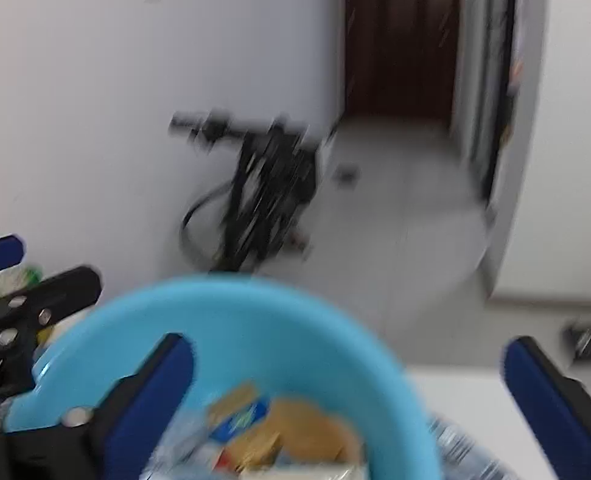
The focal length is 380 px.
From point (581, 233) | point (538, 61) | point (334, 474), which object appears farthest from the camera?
point (581, 233)

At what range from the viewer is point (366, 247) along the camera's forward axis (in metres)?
1.906

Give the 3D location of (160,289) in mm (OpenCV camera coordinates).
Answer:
(-115, 42, 303)

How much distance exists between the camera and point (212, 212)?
1667mm

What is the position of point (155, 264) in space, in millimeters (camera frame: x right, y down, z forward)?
(-514, 90, 1302)

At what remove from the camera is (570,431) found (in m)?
0.059

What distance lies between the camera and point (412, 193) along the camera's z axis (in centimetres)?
243.2

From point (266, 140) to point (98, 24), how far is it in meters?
0.613

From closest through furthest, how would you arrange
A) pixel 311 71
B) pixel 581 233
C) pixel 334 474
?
pixel 334 474 → pixel 581 233 → pixel 311 71

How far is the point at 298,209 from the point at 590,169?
1.634 metres

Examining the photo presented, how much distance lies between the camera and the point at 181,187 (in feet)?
4.621

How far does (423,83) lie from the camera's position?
3.465 metres

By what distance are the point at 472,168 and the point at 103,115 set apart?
8.813ft

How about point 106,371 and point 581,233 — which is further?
point 581,233

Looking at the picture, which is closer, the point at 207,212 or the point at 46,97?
the point at 46,97

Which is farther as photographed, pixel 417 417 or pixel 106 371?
pixel 106 371

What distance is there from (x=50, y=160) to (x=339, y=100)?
332.0cm

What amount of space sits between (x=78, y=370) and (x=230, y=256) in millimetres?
806

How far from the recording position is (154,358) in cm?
9.7

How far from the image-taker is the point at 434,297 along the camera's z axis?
1.543 meters

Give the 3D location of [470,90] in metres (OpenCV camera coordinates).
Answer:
(1.472, -1.287, 2.767)

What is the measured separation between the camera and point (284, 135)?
1.041 m

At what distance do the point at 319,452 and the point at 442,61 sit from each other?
3.904 meters
